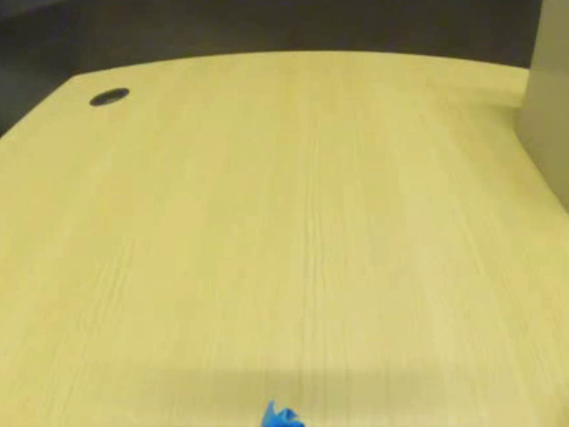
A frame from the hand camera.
Can you tell me which is farther away, pixel (368, 404) or pixel (128, 271)?
Answer: From the camera's viewpoint, the farther of pixel (368, 404) and pixel (128, 271) is pixel (128, 271).
What's the distance between pixel (8, 124) and pixel (163, 32)?
Answer: Pixel (8, 124) and pixel (163, 32) are 36cm apart.
Does pixel (163, 32) fall at a range of less than 40cm from the camera?
Answer: no
Find the distance between pixel (136, 75) and the camera.
Answer: Pixel (136, 75) appears at a camera distance of 57cm.
Check whether the distance from the camera to pixel (254, 304) exceeds 40cm.
Answer: no
What is the Euclidean distance between pixel (254, 304) and pixel (268, 248)?
Answer: Straight-line distance, pixel (254, 304) to pixel (268, 248): 5cm.
the camera and pixel (8, 124) more than 34cm apart?
Answer: yes
depth from camera for pixel (268, 248)
Answer: Along the camera's viewing axis, pixel (268, 248) is 27cm out.
